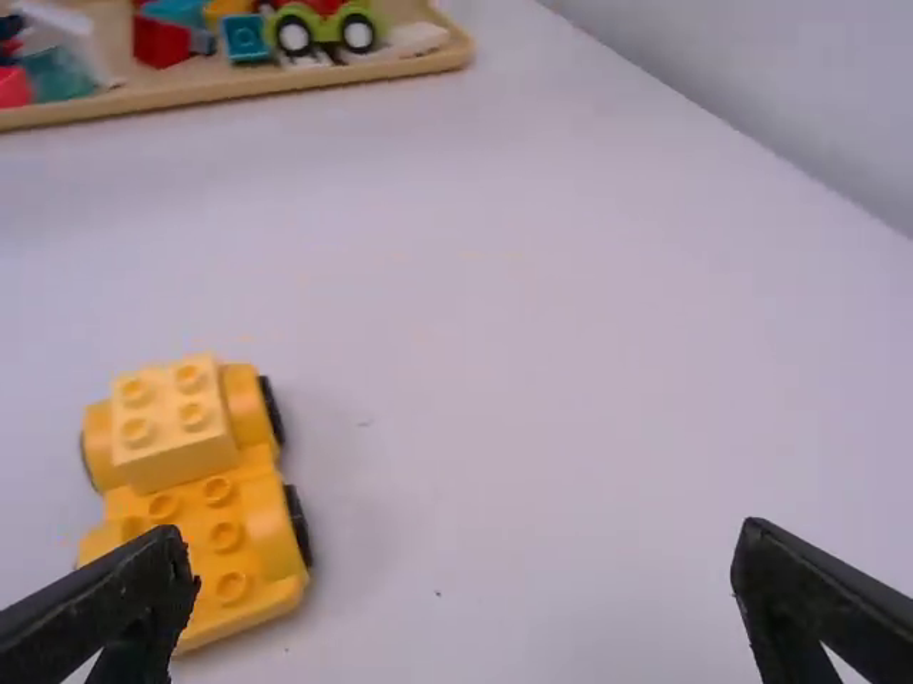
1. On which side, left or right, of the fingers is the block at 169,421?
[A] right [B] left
[B] left
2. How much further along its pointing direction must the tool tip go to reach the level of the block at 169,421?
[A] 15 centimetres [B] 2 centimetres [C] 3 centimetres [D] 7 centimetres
[D] 7 centimetres
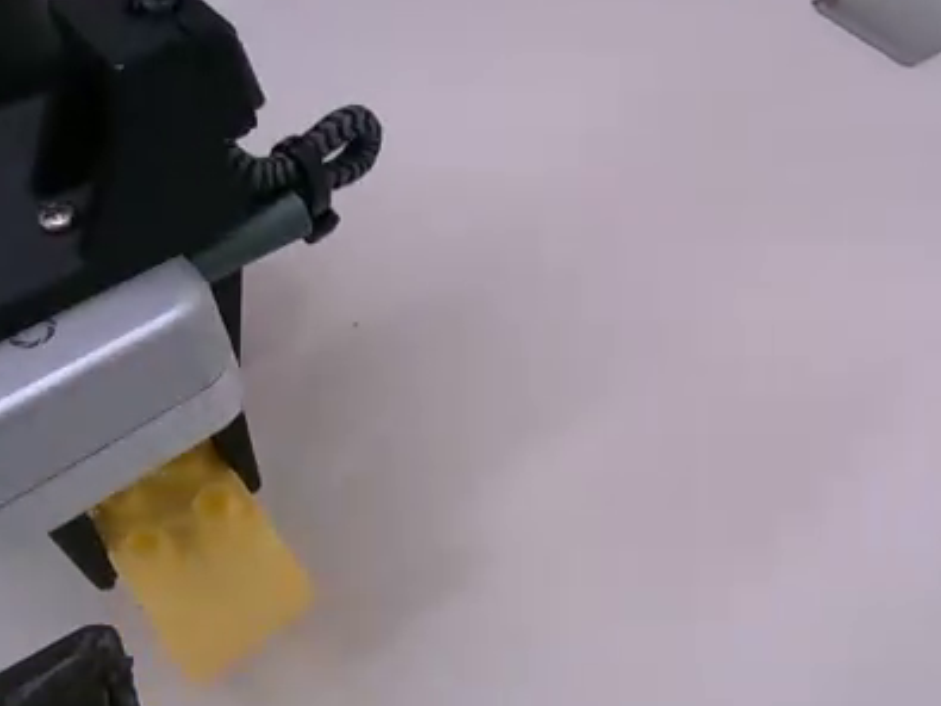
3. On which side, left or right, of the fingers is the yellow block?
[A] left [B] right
[A] left
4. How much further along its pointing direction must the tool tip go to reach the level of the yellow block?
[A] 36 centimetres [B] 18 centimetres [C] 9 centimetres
[C] 9 centimetres
